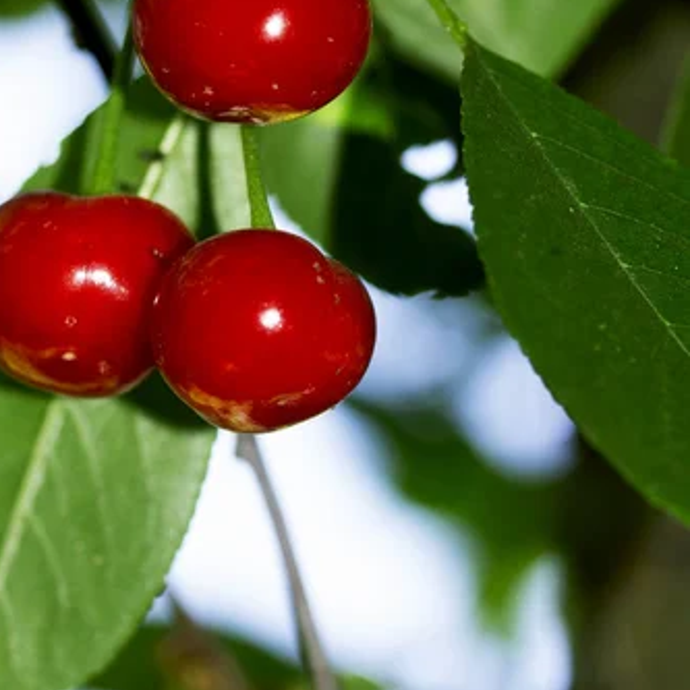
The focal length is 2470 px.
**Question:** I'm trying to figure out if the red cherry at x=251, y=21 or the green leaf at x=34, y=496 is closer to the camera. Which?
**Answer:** the red cherry

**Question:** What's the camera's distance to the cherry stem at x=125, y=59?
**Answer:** roughly 8.8 inches

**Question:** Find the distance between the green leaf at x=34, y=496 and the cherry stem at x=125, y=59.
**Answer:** roughly 1.8 inches

